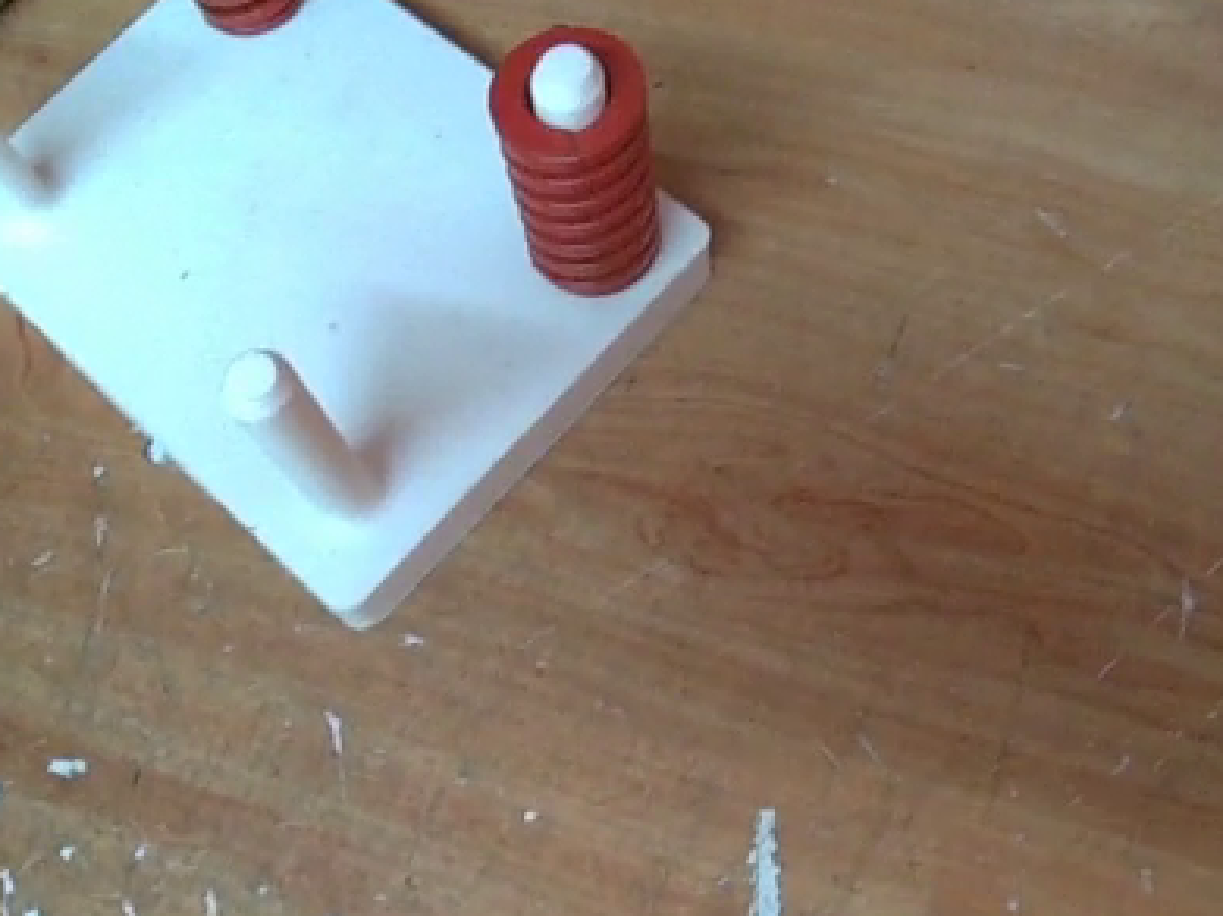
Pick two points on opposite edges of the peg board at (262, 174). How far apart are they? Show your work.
Real size ≈ 12.0 cm
Edge pixels: (78, 370), (412, 16)
Size in pixels = √((412 - 78)² + (370 - 16)²) = 487 px
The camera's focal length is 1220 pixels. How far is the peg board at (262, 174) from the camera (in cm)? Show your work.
Depth = focal length · real size / size in pixels = 1220 · 12.0 / 487 = 30.1 cm
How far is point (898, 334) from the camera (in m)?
0.277
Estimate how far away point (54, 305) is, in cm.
29.2
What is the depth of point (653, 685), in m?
0.261
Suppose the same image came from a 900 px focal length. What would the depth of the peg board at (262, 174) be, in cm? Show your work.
Depth = focal length · real size / size in pixels = 900 · 12.0 / 487 = 22.2 cm
